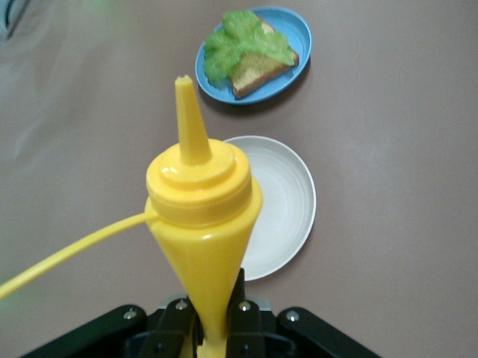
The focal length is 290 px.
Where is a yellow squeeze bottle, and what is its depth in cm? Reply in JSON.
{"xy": [205, 197], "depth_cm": 9.3}
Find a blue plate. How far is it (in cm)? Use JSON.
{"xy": [286, 22], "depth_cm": 47.8}
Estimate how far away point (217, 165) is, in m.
0.10
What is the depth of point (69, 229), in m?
0.49
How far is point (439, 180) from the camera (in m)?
0.34
